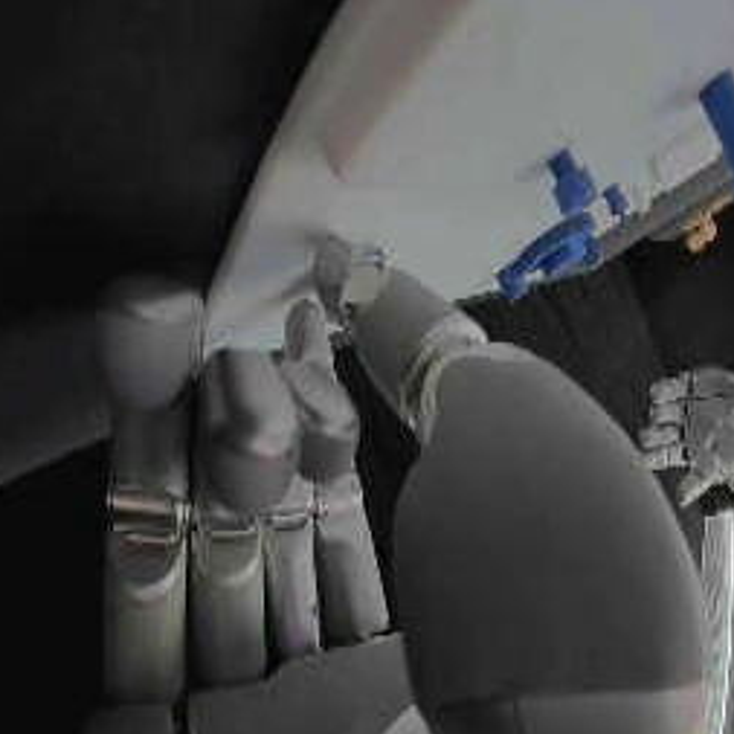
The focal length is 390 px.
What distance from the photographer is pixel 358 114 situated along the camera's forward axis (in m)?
0.07

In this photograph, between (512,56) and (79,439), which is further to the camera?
(79,439)

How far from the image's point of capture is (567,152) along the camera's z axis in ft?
0.35

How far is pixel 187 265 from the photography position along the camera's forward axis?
0.362ft

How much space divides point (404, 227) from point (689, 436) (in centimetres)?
42.6

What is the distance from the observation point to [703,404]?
34.9 centimetres

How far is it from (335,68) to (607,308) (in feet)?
6.46

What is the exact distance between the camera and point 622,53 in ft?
0.22

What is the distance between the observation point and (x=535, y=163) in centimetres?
11.1

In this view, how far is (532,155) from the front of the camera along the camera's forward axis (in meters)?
0.10

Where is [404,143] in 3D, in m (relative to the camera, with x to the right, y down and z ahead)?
(0.007, -0.035, 0.072)

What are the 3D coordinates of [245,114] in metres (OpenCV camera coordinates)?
(-0.026, -0.044, 0.076)

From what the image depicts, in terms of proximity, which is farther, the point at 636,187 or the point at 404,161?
the point at 636,187

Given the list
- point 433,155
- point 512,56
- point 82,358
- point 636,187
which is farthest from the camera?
point 636,187

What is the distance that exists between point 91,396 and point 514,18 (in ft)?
0.56

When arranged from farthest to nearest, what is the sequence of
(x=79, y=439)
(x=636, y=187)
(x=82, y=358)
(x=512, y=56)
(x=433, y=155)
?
(x=636, y=187) → (x=79, y=439) → (x=82, y=358) → (x=433, y=155) → (x=512, y=56)

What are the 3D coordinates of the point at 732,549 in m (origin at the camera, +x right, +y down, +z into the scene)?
(2.374, 0.896, 1.712)

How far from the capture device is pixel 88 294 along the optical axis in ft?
0.31

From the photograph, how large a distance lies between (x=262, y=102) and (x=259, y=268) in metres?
0.05

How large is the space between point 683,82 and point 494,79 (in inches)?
3.40

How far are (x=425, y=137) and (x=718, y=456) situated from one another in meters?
0.46

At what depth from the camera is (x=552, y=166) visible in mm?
111

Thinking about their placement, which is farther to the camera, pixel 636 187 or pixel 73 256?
pixel 636 187
